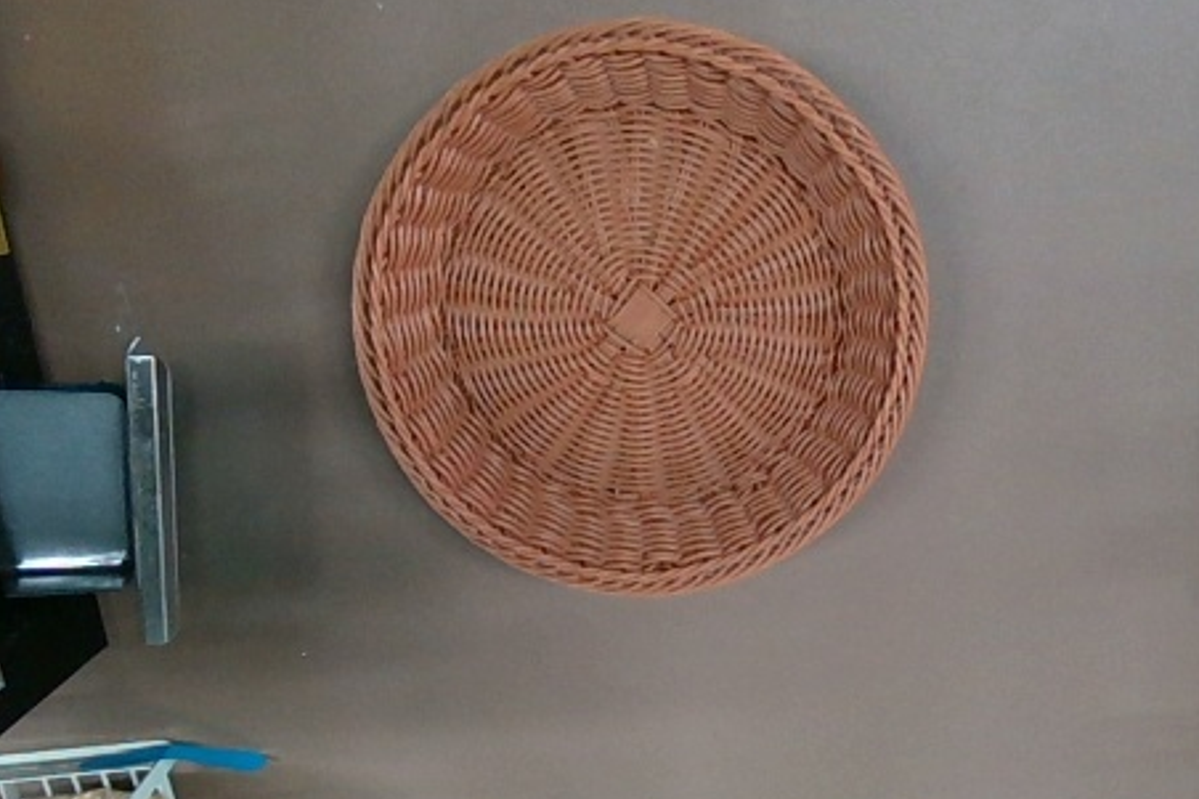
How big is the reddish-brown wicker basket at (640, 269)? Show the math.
Physical size ≈ 28.7 cm
Edges: (625, 589), (656, 22)
Apparent size = √((656 - 625)² + (589 - 22)²) = 568 px
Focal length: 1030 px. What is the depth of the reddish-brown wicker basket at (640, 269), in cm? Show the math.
Depth = focal length · physical size / apparent size = 1030 · 28.7 / 568 = 52.0 cm
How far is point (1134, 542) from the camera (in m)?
0.63
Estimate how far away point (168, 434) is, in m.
0.52
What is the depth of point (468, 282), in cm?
55.6
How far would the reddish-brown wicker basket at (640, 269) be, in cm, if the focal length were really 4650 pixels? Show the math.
Depth = focal length · physical size / apparent size = 4650 · 28.7 / 568 = 235.0 cm
